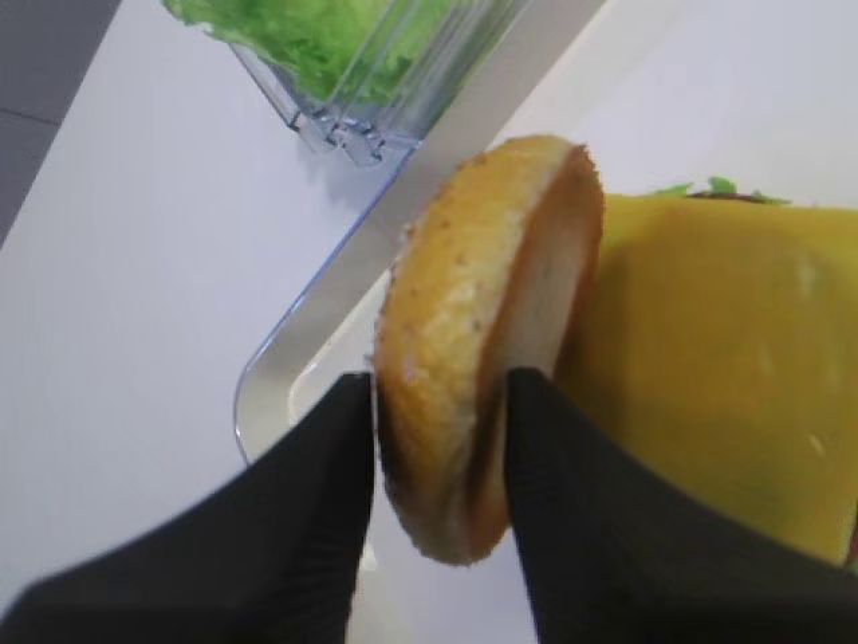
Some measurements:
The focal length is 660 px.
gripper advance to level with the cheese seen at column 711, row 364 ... 3.2 centimeters
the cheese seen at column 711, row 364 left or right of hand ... right
